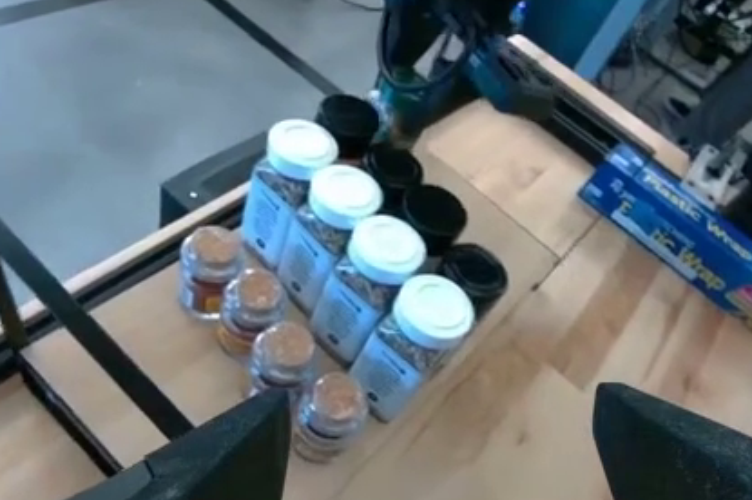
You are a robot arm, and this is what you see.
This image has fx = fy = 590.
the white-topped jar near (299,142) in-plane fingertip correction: left 64 mm and up 26 mm
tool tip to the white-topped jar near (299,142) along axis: 295 mm
